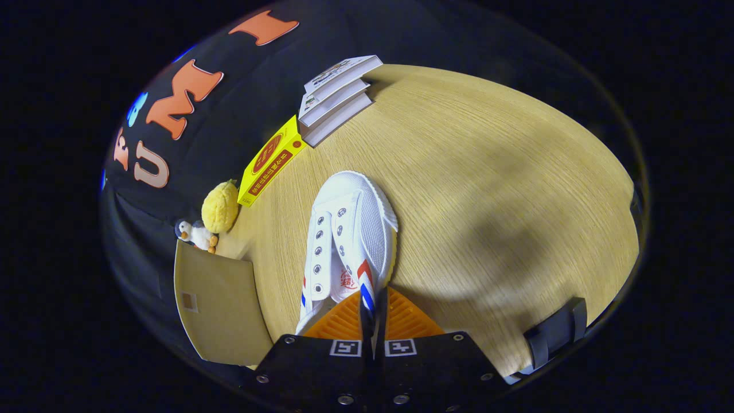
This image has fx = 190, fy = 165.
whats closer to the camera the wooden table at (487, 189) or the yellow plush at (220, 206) the wooden table
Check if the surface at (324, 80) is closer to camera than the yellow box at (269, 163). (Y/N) Y
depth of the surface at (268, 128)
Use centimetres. around 54.9 cm
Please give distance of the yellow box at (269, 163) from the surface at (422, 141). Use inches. around 13.3 in
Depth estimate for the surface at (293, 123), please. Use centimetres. around 40.4 cm
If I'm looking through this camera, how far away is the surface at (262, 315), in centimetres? around 23.3 cm
